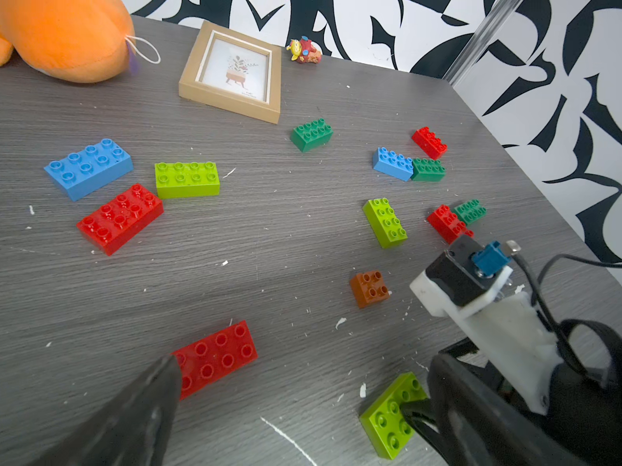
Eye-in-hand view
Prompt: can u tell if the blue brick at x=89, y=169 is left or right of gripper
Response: left

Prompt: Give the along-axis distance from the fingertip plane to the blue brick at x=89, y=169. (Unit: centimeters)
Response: about 18.4 cm

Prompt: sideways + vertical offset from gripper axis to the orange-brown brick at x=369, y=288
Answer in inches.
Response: right by 3.0 in, then down by 3.9 in

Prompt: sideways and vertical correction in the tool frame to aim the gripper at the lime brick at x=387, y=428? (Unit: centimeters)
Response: right by 7.4 cm, then down by 15.6 cm

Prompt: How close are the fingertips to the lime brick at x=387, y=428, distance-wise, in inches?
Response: about 7.2 in

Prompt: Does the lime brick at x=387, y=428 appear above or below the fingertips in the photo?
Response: below

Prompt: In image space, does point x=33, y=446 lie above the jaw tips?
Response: no

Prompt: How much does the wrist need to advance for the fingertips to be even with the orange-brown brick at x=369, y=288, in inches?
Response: about 6.3 in

